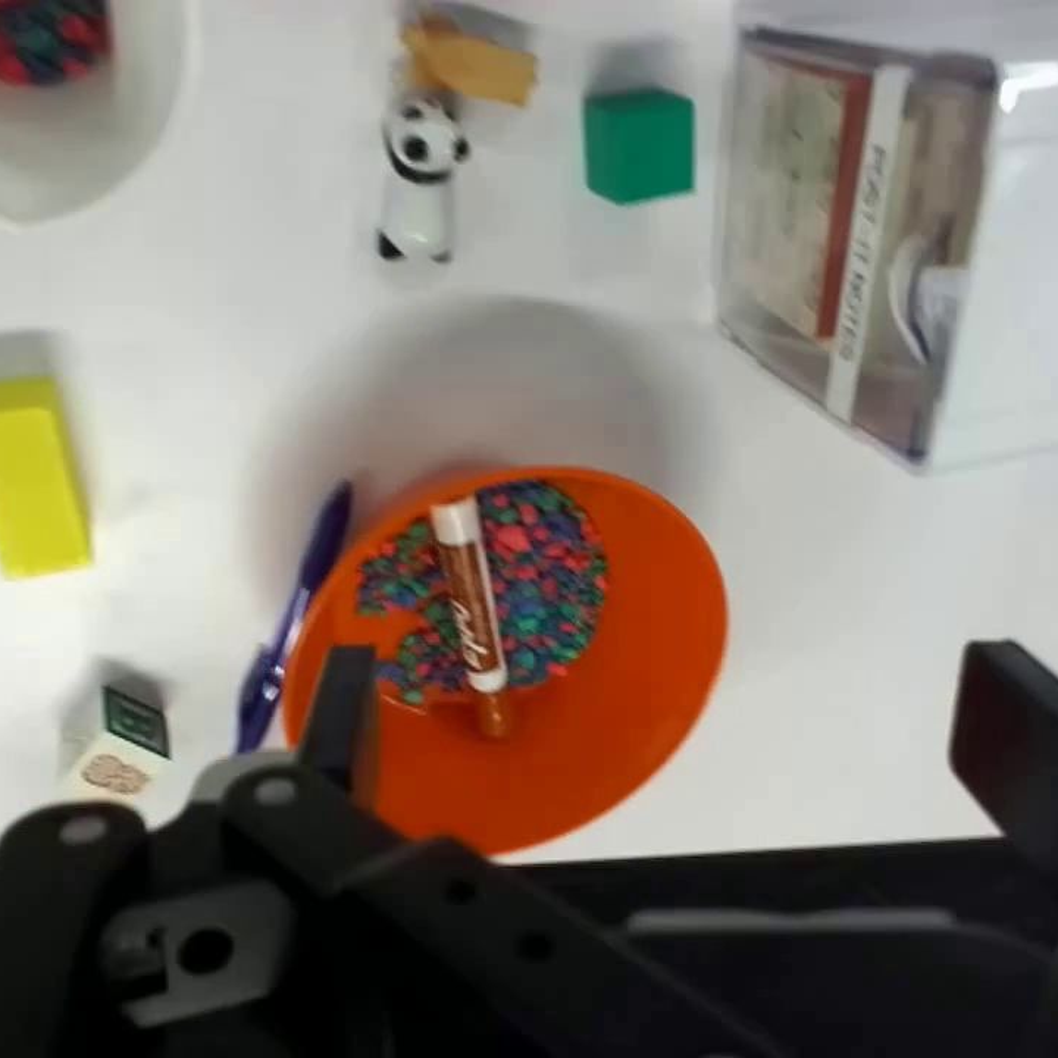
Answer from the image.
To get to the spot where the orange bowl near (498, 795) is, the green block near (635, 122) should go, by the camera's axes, 4 cm to the left, 25 cm down and 11 cm forward.
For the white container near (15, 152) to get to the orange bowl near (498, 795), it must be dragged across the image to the right.
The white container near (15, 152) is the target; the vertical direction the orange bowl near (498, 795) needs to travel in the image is up.
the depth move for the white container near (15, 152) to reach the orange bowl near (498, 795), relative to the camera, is farther
